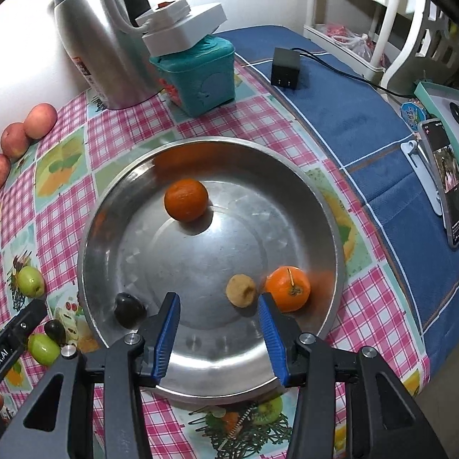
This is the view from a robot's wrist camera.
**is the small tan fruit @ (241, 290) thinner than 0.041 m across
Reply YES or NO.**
YES

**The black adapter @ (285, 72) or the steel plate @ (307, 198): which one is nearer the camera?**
The steel plate

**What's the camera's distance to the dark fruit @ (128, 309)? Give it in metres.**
0.177 m

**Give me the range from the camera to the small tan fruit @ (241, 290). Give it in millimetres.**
167 mm

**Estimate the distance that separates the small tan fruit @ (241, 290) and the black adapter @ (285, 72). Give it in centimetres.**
27.6 cm

